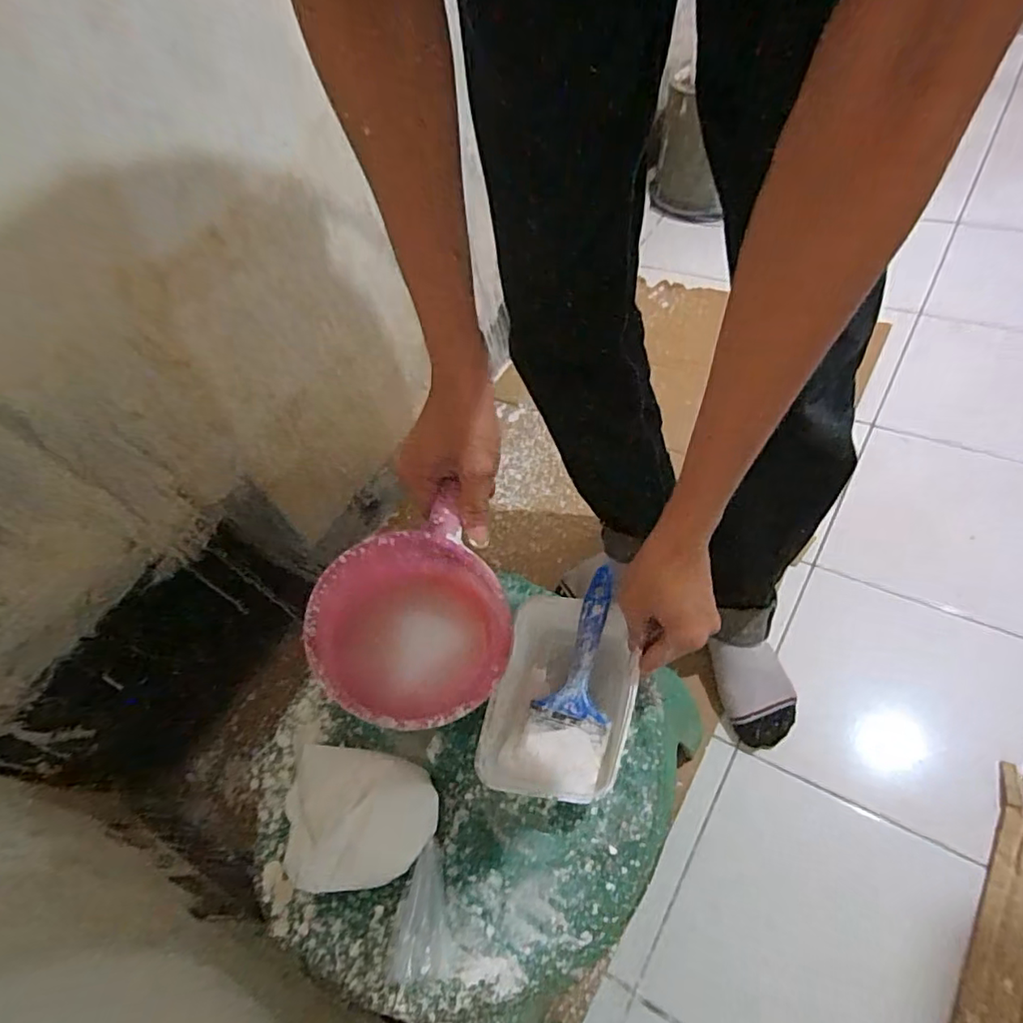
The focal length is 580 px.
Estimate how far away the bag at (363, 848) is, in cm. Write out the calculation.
Opposite edges: (383, 752), (390, 981)
Actual size ≈ 18.8 cm
Size in the image = √((390 - 383)² + (981 - 752)²) = 229 px
Depth = focal length · actual size / size in the image = 580 · 18.8 / 229 = 47.6 cm
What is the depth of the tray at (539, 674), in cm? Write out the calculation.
Opposite edges: (581, 600), (531, 797)
Actual size ≈ 18.1 cm
Size in the image = √((581 - 531)² + (797 - 600)²) = 203 px
Depth = focal length · actual size / size in the image = 580 · 18.1 / 203 = 51.7 cm
